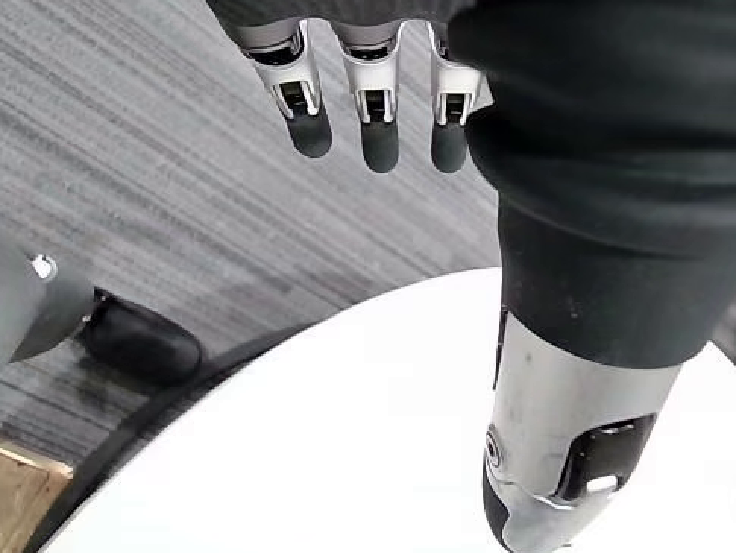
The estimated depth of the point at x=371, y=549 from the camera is 9.7 inches.
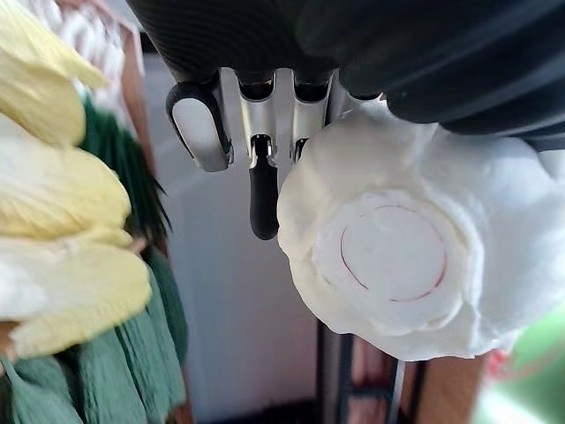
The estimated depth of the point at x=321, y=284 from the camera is 3.3 inches.
